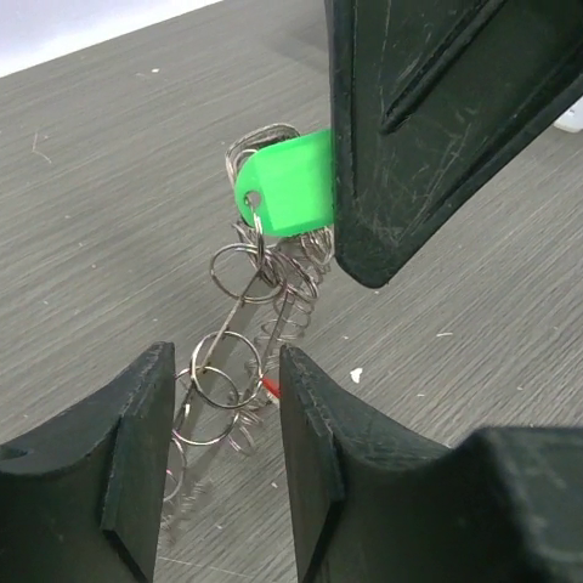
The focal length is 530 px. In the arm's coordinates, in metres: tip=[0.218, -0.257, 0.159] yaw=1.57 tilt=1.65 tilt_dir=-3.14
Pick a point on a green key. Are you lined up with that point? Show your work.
Green key: at (282, 182)
Where the gripper would land if lowered straight down: (236, 540)
Offset right in the image ≈ 0.015 m
Offset up in the image ≈ 0.013 m
Image right, in the arm's axes = (cos(yaw), sin(yaw)) = (cos(1.57), sin(1.57)) = (0.001, 1.000)
Image up, in the arm's axes = (-sin(yaw), cos(yaw)) = (-1.000, 0.001)
Move = offset right × image right + offset up × image up = 0.015 × (0.001, 1.000) + 0.013 × (-1.000, 0.001) = (-0.013, 0.015) m
Target = tip + move = (0.218, -0.257) + (-0.013, 0.015) = (0.205, -0.242) m
Length of the move = √((-0.013)² + 0.015²) = 0.01985 m
Lined up (within 0.02 m)? 0.01985 < 0.02, so yes
